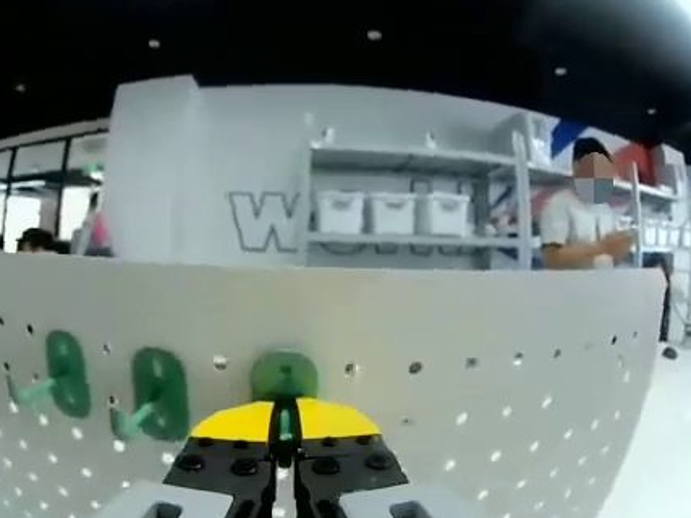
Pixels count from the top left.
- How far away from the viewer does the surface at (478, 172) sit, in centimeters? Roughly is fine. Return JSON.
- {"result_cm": 250}
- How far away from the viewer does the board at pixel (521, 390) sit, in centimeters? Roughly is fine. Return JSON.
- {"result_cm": 14}
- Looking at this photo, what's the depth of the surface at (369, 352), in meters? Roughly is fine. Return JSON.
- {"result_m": 0.13}
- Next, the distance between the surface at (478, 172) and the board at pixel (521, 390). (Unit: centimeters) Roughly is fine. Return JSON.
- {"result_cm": 265}
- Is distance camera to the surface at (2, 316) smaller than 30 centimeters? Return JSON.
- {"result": true}
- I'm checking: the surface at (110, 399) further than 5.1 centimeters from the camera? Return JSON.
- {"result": true}
